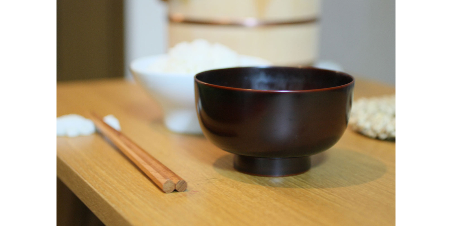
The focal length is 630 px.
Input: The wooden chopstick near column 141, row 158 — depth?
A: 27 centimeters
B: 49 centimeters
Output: B: 49 centimeters
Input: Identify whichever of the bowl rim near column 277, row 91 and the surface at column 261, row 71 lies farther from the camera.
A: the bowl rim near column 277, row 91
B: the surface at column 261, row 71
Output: B: the surface at column 261, row 71
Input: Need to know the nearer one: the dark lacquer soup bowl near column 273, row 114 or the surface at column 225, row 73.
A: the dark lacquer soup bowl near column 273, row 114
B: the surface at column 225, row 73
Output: A: the dark lacquer soup bowl near column 273, row 114
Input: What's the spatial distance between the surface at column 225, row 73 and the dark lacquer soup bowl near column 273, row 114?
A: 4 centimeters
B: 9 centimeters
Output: B: 9 centimeters
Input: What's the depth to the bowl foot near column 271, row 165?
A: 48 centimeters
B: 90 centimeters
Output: A: 48 centimeters
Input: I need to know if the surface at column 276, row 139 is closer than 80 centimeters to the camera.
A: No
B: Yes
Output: B: Yes
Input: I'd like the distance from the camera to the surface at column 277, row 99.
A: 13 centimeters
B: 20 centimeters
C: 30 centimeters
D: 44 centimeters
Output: D: 44 centimeters
